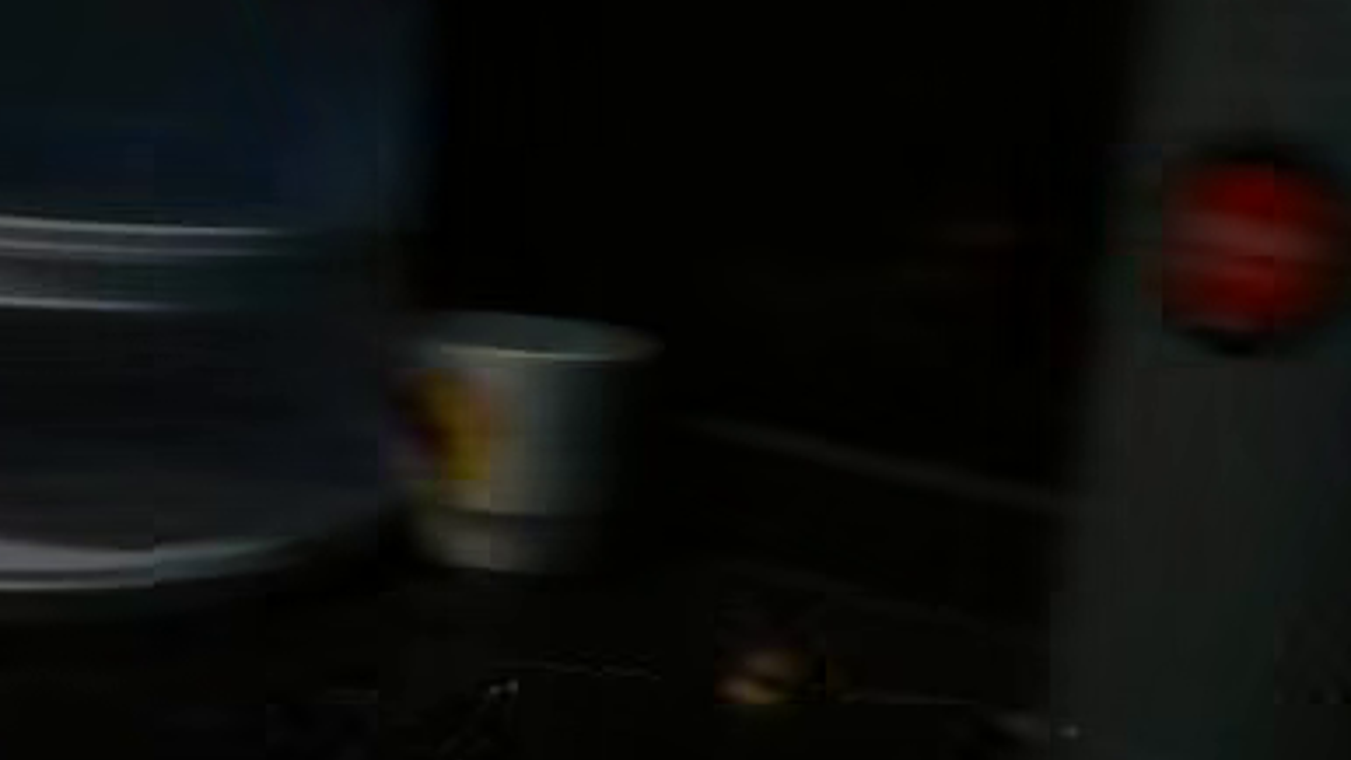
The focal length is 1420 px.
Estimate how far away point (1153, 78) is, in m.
0.317
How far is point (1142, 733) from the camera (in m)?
0.334
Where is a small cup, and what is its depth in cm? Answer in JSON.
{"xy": [519, 397], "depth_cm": 46.5}
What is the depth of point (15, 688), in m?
0.363
